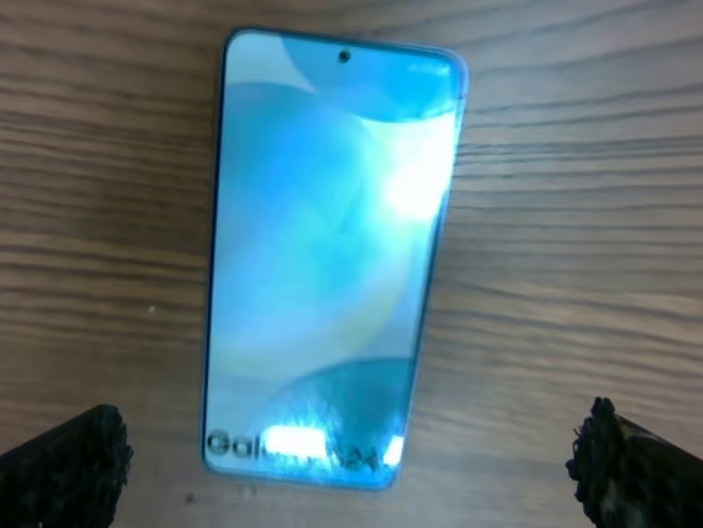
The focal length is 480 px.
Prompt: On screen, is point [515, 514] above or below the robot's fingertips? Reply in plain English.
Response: Point [515, 514] appears below the robot's fingertips in the shot.

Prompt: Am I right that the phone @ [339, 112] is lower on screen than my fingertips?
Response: No.

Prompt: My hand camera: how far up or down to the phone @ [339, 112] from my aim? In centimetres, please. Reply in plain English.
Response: It's 5.0 centimeters up.

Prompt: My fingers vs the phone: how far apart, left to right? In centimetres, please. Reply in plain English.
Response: 0.6 centimeters to the left, more or less.

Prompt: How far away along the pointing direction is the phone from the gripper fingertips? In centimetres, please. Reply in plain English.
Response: 8.1 centimeters in the pointing direction.

